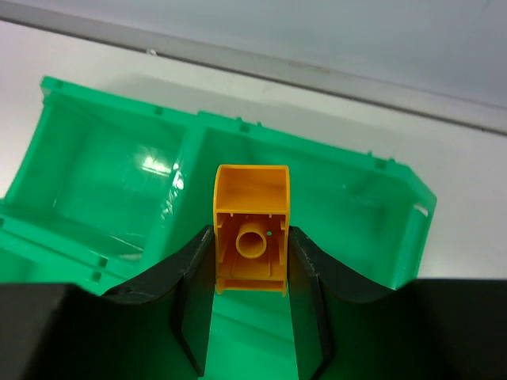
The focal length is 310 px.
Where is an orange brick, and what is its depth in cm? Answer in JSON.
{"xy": [252, 186], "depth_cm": 14.7}
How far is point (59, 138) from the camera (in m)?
0.291
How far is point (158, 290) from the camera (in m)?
0.074
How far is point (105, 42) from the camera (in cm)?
34.5
